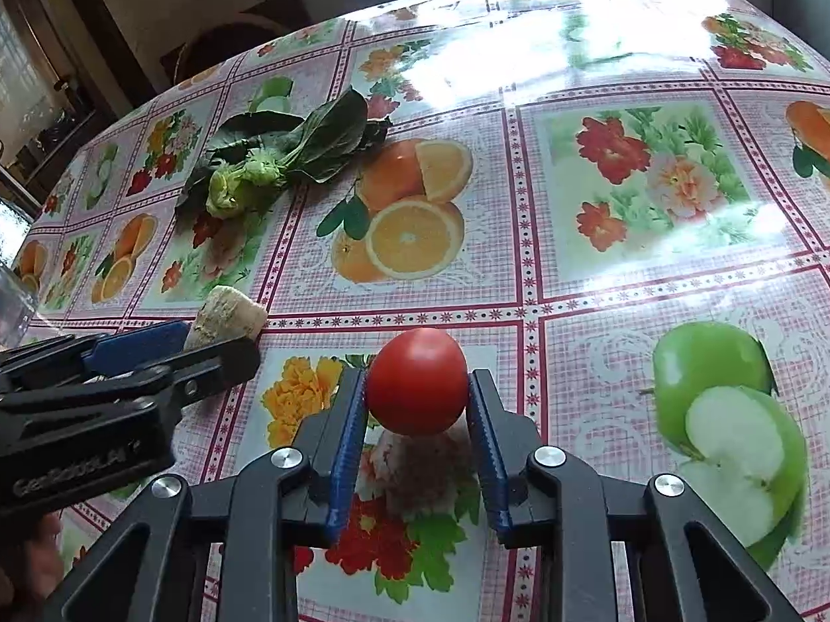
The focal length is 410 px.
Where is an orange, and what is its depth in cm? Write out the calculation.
Location: (445, 161)
Endpoints: (421, 174), (472, 162)
Apparent size = √((472 − 421)² + (174 − 162)²) = 52 px
Real size ≈ 2.6 cm
Depth = focal length × real size / apparent size = 410 × 2.6 / 52 = 20.5 cm
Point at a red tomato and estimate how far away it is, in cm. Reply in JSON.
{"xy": [416, 379], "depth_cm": 11.0}
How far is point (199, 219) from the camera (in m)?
0.258
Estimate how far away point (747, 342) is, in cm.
9.8
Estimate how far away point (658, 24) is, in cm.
20.6
